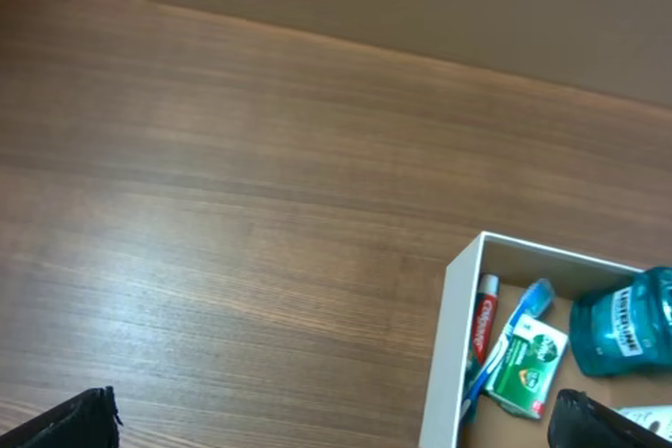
Q: How far is the fingertip position from the box located at <500, 443>, in metres? Digits only.
A: 0.396
Q: Ignoring left-right and up-down, how far ahead of the fingers along the tool axis is the green soap pack, in metres? Digits only.
A: 0.251
Q: Tell me how much farther the gripper must advance to line up with the blue bottle. I need it in metres. Digits only.
A: 0.234
Q: Quick sanity check: is the red Colgate toothpaste tube closer than 0.9 m to the end effector tips?
A: yes
Q: teleop check: sideways distance from claw to the green soap pack, in metres? Digits only. Use signs: + is right.
A: +0.169
